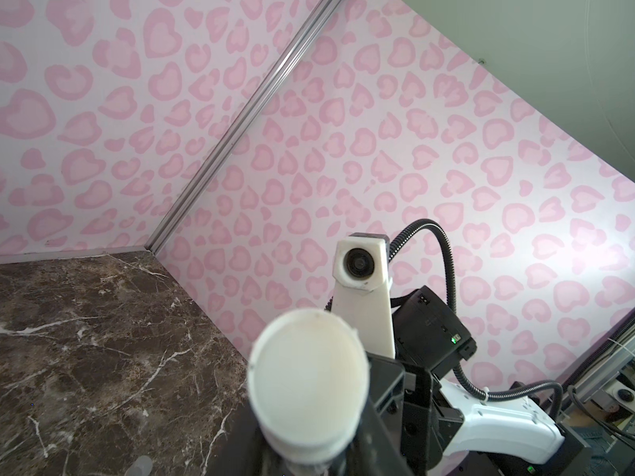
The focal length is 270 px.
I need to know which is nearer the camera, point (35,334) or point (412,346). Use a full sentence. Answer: Checking point (35,334) against point (412,346), the one with less depth is point (412,346).
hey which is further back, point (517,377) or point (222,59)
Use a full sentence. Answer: Between point (517,377) and point (222,59), the more distant from the lens is point (517,377).
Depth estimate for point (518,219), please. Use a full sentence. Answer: The distance between the lens and point (518,219) is 68.0 cm.
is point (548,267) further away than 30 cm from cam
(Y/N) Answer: Y
